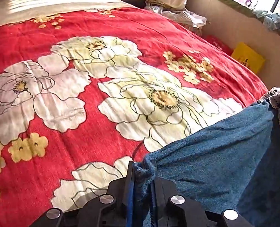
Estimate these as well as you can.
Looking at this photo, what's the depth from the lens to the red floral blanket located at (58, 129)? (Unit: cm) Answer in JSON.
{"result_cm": 16.0}

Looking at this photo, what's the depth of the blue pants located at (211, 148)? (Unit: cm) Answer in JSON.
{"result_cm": 14.3}

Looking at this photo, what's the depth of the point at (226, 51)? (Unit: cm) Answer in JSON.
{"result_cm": 137.9}

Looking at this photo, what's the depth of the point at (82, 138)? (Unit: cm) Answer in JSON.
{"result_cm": 16.2}

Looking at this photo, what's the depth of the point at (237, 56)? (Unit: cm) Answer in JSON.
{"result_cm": 122.9}

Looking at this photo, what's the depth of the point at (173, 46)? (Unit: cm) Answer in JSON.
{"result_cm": 34.8}

